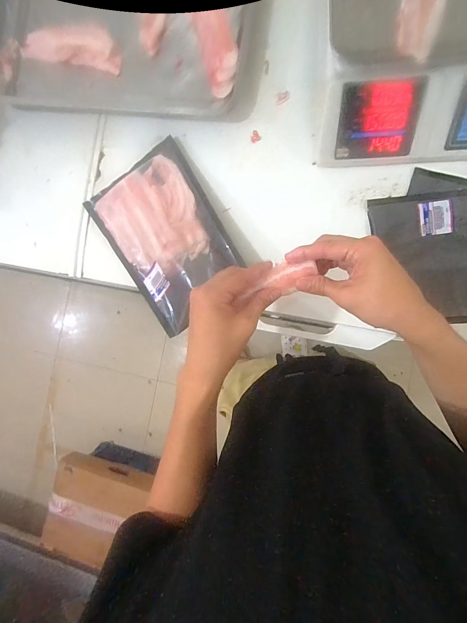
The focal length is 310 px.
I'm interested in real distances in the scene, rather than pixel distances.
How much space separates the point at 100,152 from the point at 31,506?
1.94 m

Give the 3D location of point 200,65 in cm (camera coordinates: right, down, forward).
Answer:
(-5.7, -42.8, 53.7)

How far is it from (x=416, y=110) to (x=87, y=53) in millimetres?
559

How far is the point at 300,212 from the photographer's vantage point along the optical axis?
1.706 feet

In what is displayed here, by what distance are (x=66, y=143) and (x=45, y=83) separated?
117mm

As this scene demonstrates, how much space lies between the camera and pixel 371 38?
1.311ft

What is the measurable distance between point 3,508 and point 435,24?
7.800 feet

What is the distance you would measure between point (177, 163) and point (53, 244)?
27.4 centimetres

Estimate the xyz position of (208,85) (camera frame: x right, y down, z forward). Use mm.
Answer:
(-43, -391, 535)

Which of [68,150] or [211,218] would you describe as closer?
[211,218]

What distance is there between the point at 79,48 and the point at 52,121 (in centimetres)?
13.6

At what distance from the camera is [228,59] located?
19.65 inches

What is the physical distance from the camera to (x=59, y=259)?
57.3 cm

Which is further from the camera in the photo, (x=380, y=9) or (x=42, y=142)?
(x=42, y=142)

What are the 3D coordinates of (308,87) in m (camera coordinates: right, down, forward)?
(0.122, -0.365, 0.502)

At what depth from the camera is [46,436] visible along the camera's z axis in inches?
66.15

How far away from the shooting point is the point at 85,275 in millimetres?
574

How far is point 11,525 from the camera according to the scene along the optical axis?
1637 millimetres

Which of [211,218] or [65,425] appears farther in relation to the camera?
[65,425]

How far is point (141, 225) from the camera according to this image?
20.40 inches

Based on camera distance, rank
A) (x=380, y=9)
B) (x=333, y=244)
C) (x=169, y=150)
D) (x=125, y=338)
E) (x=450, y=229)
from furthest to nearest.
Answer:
(x=125, y=338)
(x=169, y=150)
(x=450, y=229)
(x=380, y=9)
(x=333, y=244)

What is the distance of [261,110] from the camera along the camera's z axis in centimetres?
52.1

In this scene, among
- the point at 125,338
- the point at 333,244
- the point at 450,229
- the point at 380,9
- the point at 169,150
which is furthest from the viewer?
the point at 125,338
